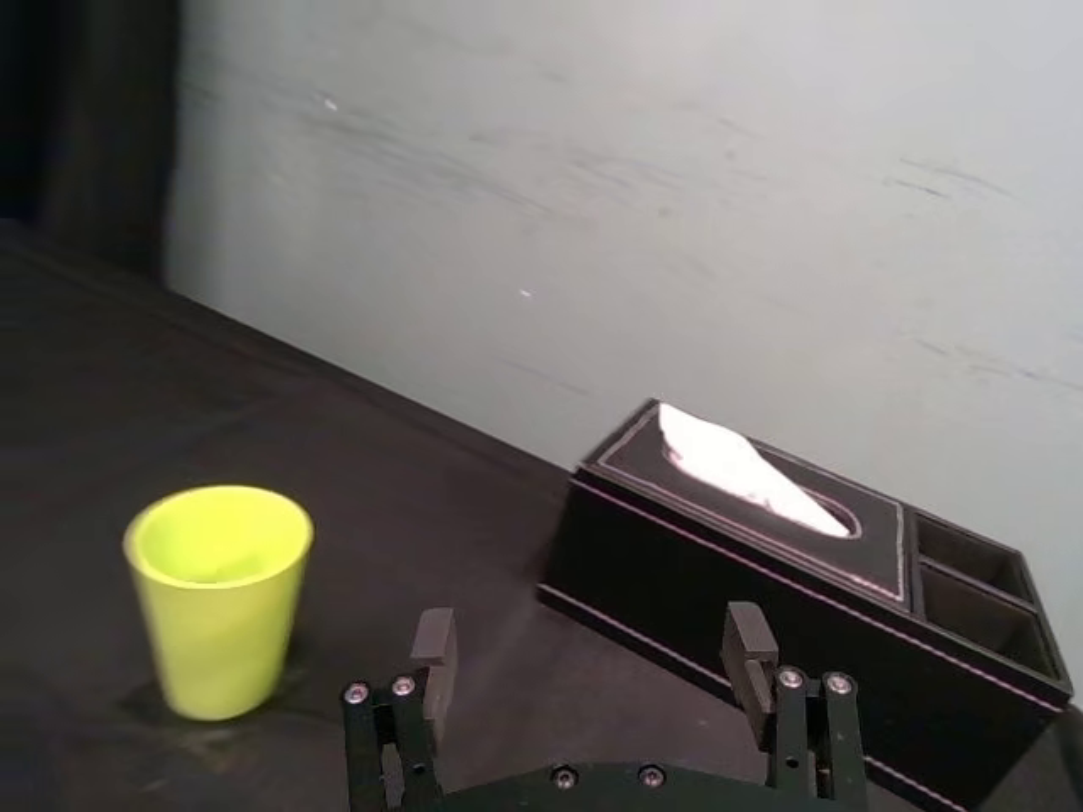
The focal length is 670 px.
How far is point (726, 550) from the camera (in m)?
0.328
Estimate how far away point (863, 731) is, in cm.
32.6
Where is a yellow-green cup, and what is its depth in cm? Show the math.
Position in the image: (215, 554)
Opposite edges: (205, 487), (261, 700)
Span in pixels = sqrt((261 - 205)**2 + (700 - 487)**2) = 220 px
Physical span ~ 9.4 cm
Depth = focal length * physical span / span in pixels = 670 * 9.4 / 220 = 28.6 cm
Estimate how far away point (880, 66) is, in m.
0.571
